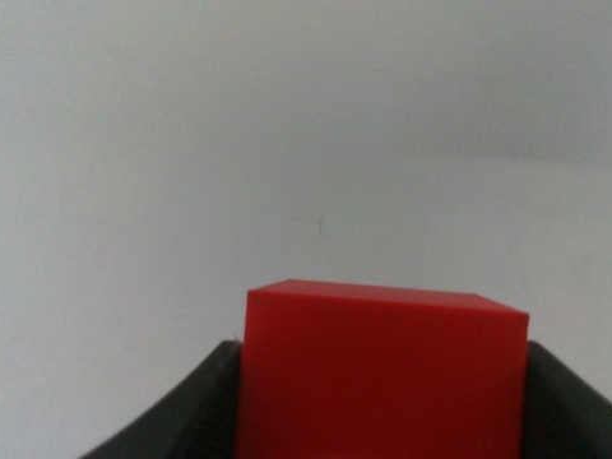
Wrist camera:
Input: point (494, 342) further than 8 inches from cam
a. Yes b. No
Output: b. No
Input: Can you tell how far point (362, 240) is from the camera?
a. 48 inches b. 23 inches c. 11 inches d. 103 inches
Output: c. 11 inches
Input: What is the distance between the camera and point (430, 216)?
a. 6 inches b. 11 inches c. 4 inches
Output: b. 11 inches
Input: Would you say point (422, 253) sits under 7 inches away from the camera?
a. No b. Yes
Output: a. No
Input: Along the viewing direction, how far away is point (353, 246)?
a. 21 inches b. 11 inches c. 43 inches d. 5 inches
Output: b. 11 inches
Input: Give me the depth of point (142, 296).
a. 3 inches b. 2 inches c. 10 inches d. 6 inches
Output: c. 10 inches
